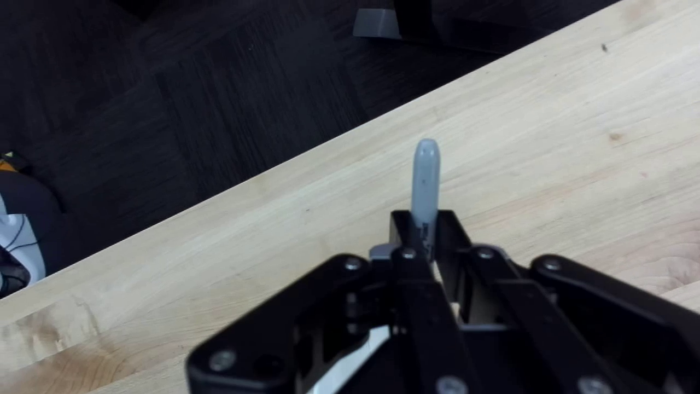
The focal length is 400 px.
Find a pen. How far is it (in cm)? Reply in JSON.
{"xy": [426, 175], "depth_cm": 16.1}
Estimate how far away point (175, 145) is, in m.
1.318
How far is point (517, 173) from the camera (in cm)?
29.0
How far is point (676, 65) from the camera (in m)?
0.273
